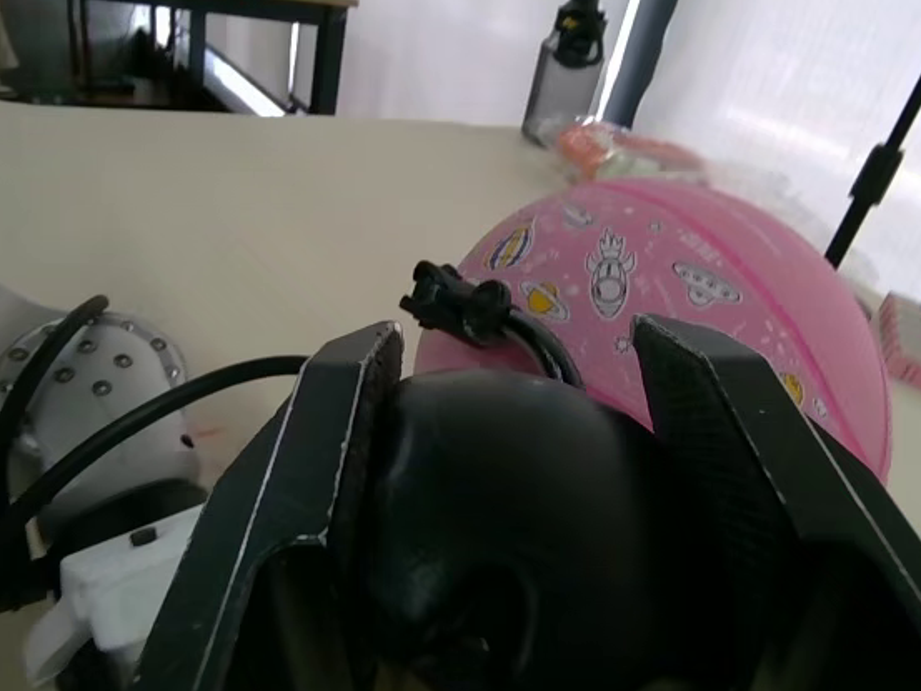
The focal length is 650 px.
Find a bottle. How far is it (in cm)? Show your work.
Location: (573, 50)
Edge pixels: (538, 58), (599, 73)
Size in the image = sqrt((599 - 538)^2 + (73 - 58)^2) = 63 px
Real size: about 8.5 cm
Depth = focal length * real size / size in the image = 650 * 8.5 / 63 = 87.7 cm
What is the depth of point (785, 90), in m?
0.871
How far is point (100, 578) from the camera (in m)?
0.148
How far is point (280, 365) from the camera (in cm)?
19.3
